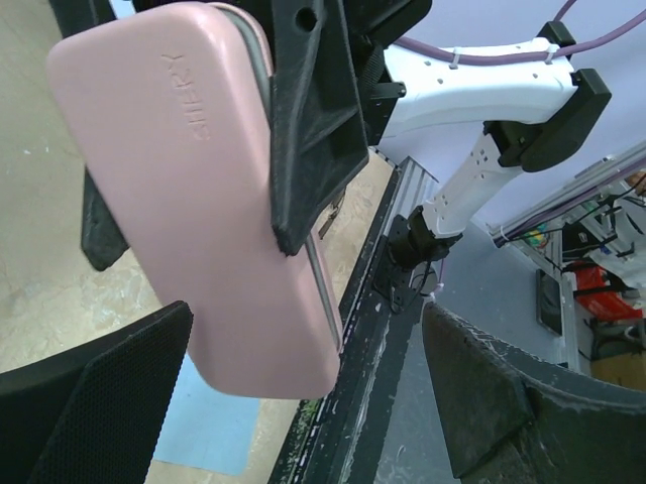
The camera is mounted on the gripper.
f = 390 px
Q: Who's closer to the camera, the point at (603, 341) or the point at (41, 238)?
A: The point at (41, 238).
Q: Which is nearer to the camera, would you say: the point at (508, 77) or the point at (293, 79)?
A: The point at (293, 79).
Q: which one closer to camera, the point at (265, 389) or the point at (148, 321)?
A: The point at (148, 321).
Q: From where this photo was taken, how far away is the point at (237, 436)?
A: 18.6 in.
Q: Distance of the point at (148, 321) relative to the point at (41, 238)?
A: 17.4 in.
